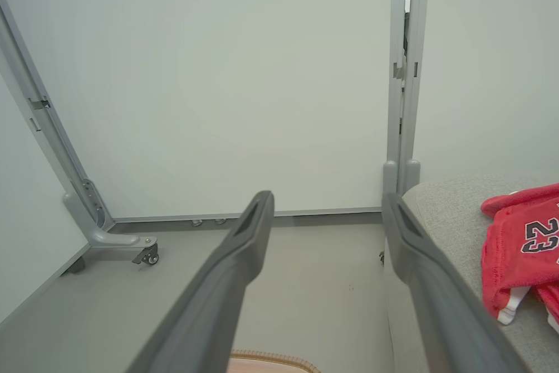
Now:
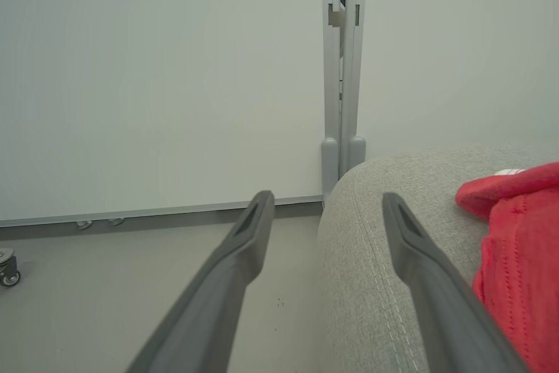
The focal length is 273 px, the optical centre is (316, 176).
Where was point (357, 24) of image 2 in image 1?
[415, 76]
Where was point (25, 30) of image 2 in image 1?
[181, 86]
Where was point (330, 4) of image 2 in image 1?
[395, 63]
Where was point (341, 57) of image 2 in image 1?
[402, 101]
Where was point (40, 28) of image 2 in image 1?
[191, 85]
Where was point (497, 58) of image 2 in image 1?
[536, 97]
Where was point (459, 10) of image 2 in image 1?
[500, 61]
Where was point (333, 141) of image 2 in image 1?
[393, 163]
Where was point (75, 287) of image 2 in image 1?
[197, 267]
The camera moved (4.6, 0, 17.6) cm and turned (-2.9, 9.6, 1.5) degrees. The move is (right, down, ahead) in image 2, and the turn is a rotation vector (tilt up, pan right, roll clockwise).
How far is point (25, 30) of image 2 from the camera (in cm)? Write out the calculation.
Match in image 1: (181, 86)
Lens distortion: too large to triangulate
Estimated depth ≈ 46.0 cm
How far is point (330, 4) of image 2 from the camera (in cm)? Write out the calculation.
Match in image 1: (395, 63)
Lens distortion: small
Corrected for the turn = (395, 63) rotated by (2.9, -9.6, -1.5) degrees = (345, 49)
Disparity in y = 49 − 4 = 45 px
Pixels from centre = 49 − 176 = -127 px
Depth = (focal length × move down − pixels from centre × move ahead) ÷ disparity = (273 × 0 − (-127) × 17.6) ÷ 45 = (0 − (-2235.2)) ÷ 45 = 2235.2 ÷ 45 = 49.7 cm
